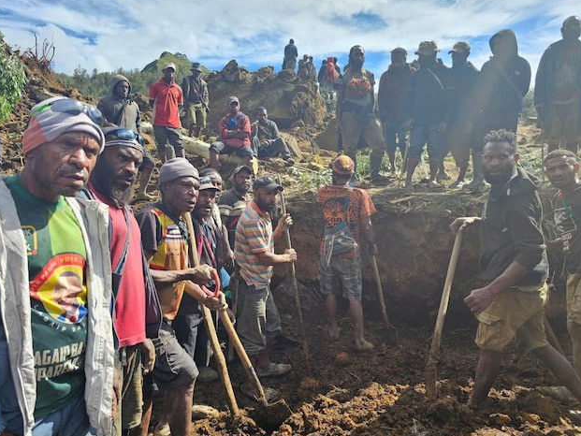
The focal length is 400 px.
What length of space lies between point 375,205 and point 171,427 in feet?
14.2

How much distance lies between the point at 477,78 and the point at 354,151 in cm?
232

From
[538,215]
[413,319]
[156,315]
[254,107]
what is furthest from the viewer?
[254,107]

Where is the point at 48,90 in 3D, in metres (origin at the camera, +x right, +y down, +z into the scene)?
(-8.74, -4.61, 14.30)

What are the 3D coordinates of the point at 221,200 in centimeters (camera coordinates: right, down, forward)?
(-93, -23, 531)

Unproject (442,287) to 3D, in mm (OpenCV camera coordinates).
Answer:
(2208, 1015, 5780)

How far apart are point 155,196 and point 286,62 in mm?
15558

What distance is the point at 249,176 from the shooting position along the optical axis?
5238 millimetres

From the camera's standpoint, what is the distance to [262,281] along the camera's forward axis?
4281 millimetres

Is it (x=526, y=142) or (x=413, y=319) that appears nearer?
(x=413, y=319)

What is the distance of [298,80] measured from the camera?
66.2 ft

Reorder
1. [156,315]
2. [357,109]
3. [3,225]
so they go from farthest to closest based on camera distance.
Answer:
[357,109] → [156,315] → [3,225]

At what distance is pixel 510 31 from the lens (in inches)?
229

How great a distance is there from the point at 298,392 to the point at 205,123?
34.6 ft

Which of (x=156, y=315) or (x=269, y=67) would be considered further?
(x=269, y=67)

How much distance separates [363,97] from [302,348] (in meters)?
4.59

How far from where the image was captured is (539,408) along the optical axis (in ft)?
11.7

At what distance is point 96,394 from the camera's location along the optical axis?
1.80m

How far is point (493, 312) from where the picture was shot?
11.1 ft

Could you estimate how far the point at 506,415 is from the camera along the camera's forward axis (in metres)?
3.36

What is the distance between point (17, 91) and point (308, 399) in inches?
437

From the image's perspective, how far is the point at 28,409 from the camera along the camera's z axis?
1.50 metres

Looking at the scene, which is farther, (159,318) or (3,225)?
(159,318)
